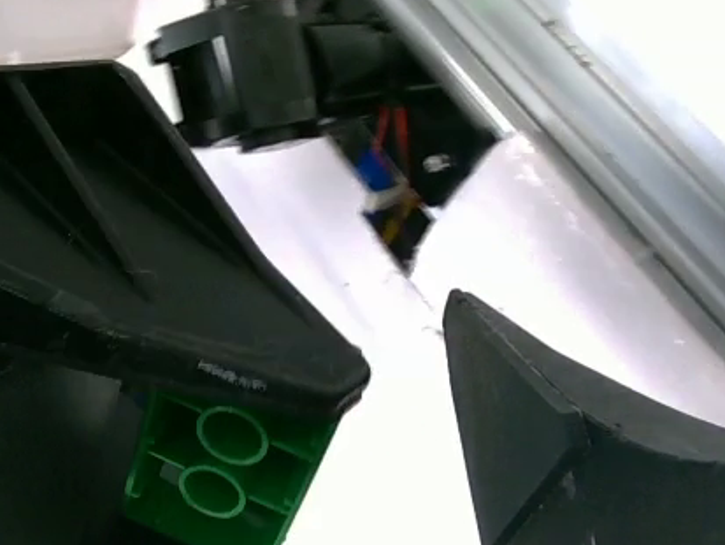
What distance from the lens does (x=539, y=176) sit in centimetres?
38.2

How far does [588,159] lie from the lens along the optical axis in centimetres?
37.0

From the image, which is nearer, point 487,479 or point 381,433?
point 487,479

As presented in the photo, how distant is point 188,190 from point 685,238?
295mm

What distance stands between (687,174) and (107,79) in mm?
292

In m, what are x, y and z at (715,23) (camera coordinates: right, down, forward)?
(0.154, -0.109, 0.304)

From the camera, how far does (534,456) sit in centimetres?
9.5

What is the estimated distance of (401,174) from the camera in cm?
46.5

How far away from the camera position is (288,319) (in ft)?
0.36

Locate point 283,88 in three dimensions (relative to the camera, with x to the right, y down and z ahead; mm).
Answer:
(-41, -95, 350)

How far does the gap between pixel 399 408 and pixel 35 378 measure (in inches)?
18.02

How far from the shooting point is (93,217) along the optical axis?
102 mm

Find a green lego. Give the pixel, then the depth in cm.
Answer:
(222,479), 12.4 cm

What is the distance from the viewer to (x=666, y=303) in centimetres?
35.2

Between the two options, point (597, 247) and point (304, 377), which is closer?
point (304, 377)

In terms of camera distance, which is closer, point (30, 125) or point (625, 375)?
point (30, 125)

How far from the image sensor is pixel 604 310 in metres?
0.38

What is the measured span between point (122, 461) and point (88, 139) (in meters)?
0.07
